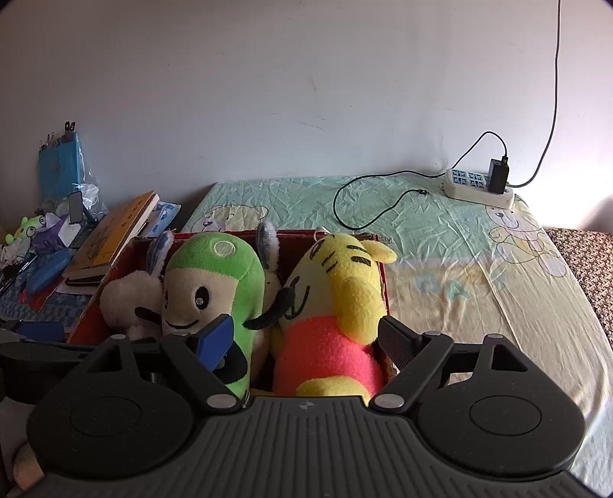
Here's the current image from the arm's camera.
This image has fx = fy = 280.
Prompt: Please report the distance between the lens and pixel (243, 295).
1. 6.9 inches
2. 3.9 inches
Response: 1

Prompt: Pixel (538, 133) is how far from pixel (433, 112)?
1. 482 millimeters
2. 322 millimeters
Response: 2

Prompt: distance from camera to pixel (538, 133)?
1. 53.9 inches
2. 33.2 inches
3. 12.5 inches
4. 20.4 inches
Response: 4

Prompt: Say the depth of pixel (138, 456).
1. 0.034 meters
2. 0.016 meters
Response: 1

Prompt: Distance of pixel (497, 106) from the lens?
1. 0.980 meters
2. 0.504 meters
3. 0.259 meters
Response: 2

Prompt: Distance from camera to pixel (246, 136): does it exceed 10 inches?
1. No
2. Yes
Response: 2

